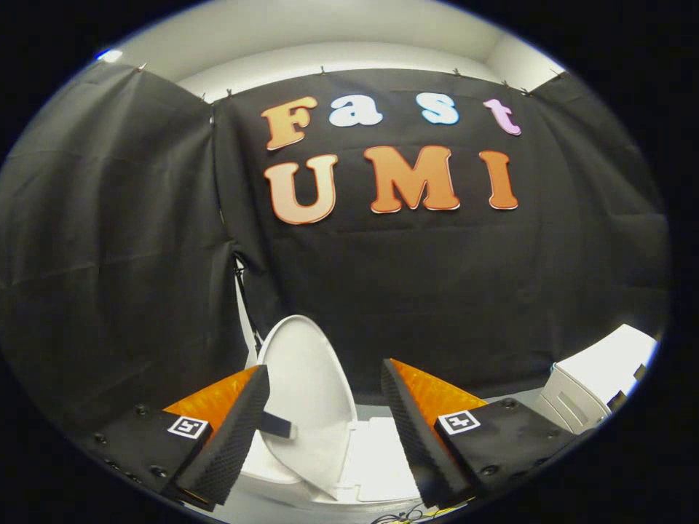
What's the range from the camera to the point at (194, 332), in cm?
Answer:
Maybe 73.3 cm.
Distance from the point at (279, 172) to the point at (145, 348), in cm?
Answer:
Just about 97.0 cm.
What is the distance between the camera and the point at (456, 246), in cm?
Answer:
The point at (456, 246) sits about 93.4 cm away.
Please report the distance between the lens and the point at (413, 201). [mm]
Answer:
I'd estimate 925 mm.
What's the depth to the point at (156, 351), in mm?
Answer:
Looks like 539 mm.
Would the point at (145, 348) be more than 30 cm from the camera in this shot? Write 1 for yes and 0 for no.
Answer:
1
